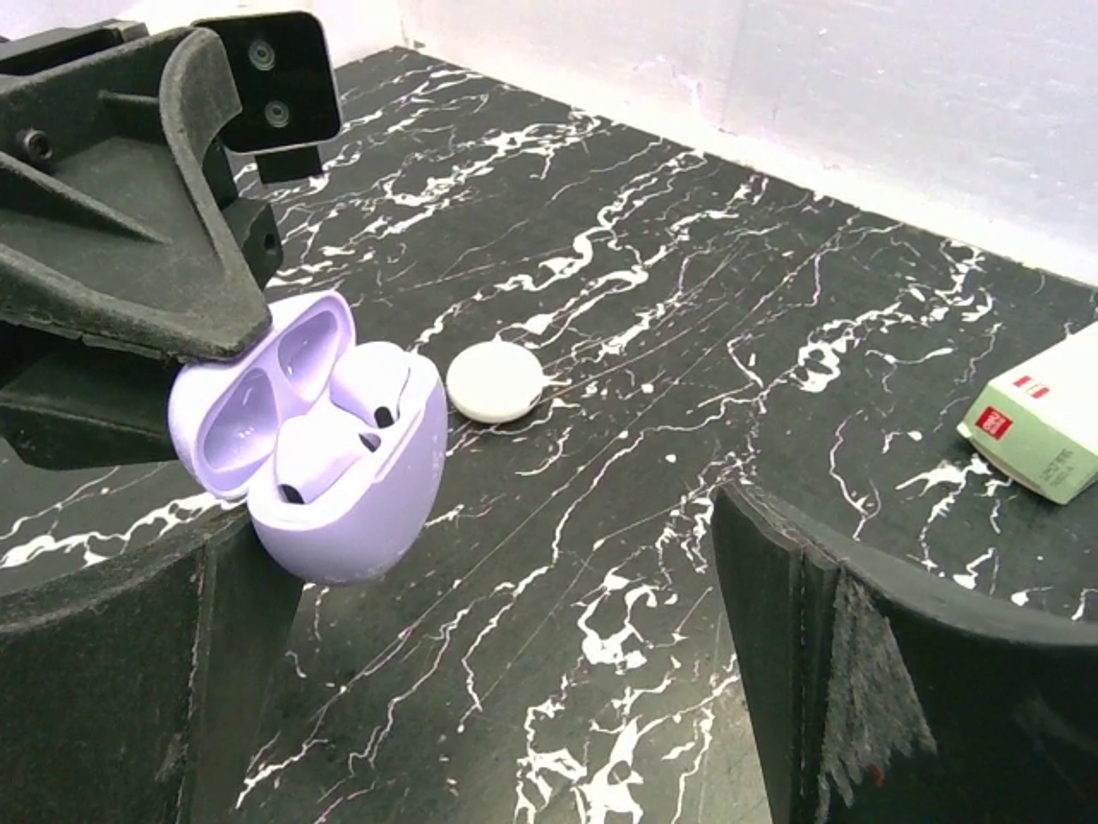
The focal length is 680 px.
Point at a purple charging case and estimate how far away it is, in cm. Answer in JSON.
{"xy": [345, 536], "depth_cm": 11.4}
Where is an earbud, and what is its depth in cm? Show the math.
Pixel: (368, 381)
Edge pixels: (333, 373), (402, 390)
Size in the image = √((402 - 333)² + (390 - 373)²) = 71 px
True size ≈ 1.3 cm
Depth = focal length × true size / size in the image = 680 × 1.3 / 71 = 12.5 cm
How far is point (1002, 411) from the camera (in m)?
0.307
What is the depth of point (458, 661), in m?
0.260
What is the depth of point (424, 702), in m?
0.250
